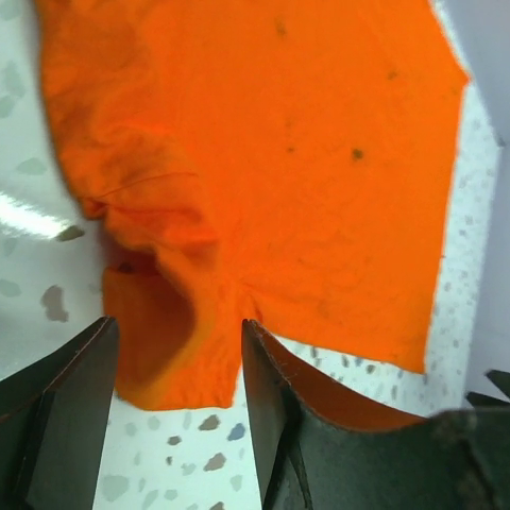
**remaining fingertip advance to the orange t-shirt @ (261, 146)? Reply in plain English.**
In the pointing direction, the distance still to close between the jaws and the orange t-shirt @ (261, 146) is 17.9 centimetres.

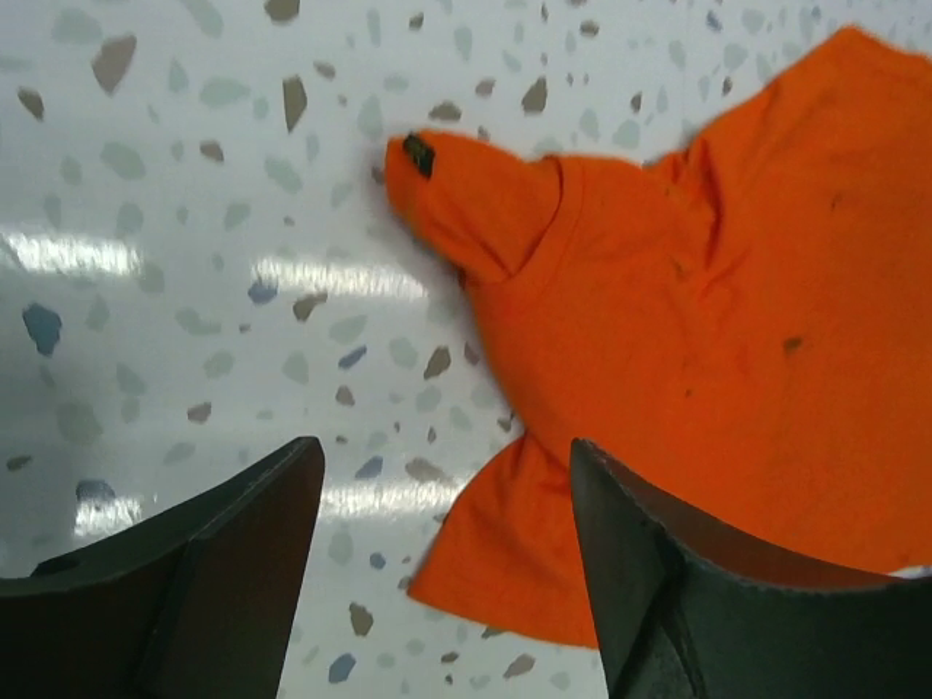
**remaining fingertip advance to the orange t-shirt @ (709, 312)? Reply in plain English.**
In the pointing direction, the distance still to close between the jaws and the orange t-shirt @ (709, 312) is 19.5 centimetres.

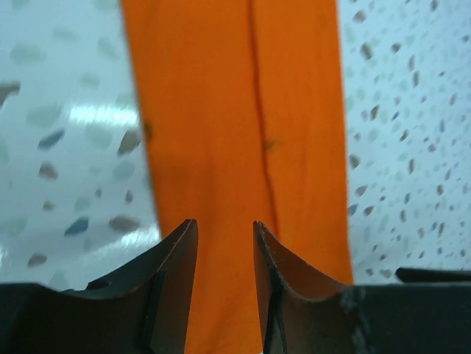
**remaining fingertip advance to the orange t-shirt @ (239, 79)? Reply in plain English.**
In the pointing direction, the distance still to close between the jaws and the orange t-shirt @ (239, 79) is 14.0 centimetres.

